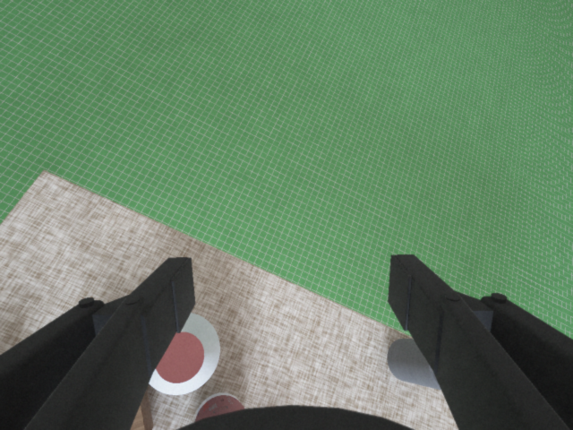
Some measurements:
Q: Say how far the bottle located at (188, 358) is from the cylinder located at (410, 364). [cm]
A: roughly 27 centimetres
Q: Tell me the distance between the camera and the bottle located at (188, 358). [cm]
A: It's roughly 21 centimetres from the lens.
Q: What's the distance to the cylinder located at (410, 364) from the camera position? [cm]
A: Around 37 centimetres.
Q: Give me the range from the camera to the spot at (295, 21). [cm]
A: That's 148 centimetres.
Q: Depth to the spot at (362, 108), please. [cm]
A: Depth: 143 centimetres.
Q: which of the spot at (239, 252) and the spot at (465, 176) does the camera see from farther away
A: The spot at (465, 176) is more distant.
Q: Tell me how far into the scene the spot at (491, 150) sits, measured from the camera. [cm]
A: It's roughly 157 centimetres from the lens.
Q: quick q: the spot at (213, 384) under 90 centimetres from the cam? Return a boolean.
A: True
